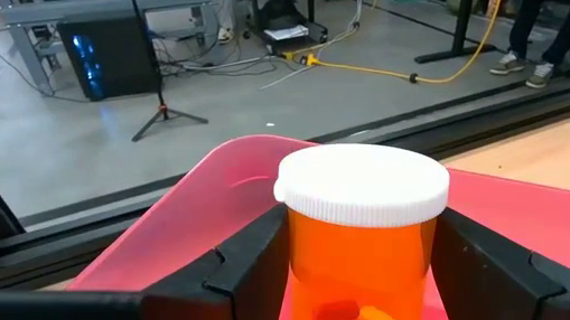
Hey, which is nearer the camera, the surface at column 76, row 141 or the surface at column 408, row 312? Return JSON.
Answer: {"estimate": "surface at column 408, row 312"}
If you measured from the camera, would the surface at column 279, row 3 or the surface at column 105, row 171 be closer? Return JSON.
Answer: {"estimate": "surface at column 105, row 171"}
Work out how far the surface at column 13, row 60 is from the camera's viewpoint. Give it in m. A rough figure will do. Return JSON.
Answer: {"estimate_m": 2.9}
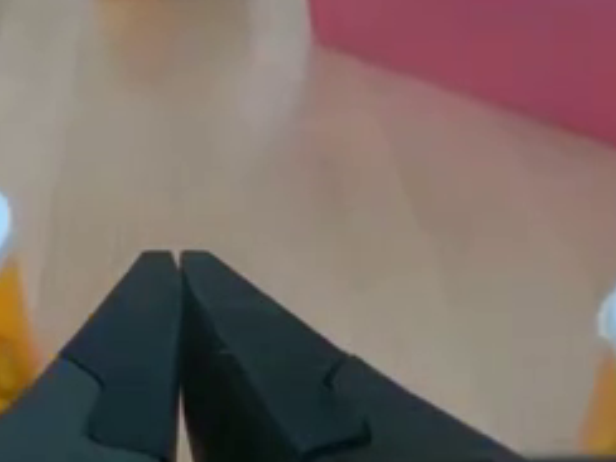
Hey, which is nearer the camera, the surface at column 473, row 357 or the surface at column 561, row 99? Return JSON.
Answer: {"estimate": "surface at column 473, row 357"}
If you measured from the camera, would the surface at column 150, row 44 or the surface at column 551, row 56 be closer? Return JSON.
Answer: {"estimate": "surface at column 551, row 56"}
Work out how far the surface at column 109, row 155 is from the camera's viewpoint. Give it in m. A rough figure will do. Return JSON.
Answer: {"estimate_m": 0.4}
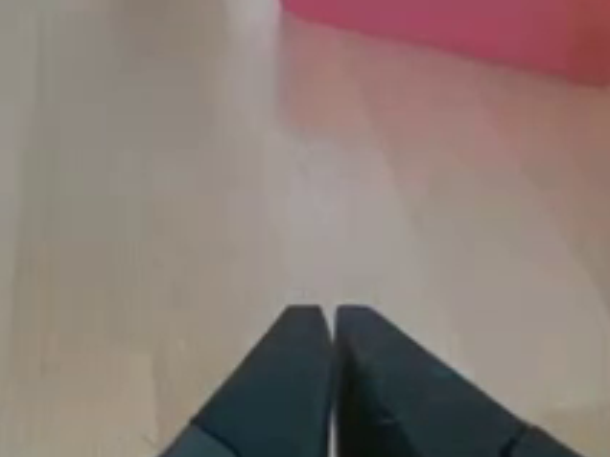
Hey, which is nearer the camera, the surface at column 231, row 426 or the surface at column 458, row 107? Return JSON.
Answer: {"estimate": "surface at column 231, row 426"}
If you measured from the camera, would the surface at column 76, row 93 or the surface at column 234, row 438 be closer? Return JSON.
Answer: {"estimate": "surface at column 234, row 438"}
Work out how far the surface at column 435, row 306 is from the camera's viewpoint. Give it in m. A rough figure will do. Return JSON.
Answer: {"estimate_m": 0.3}
